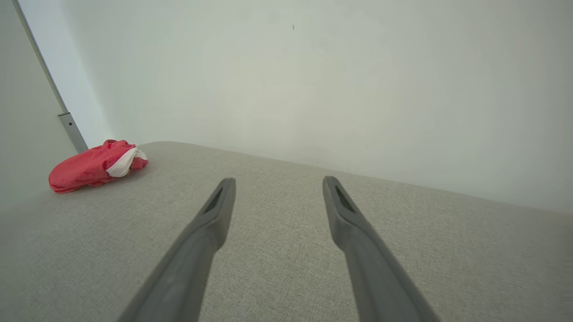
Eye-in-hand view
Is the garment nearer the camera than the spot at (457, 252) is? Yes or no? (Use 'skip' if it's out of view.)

No.

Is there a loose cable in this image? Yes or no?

No.

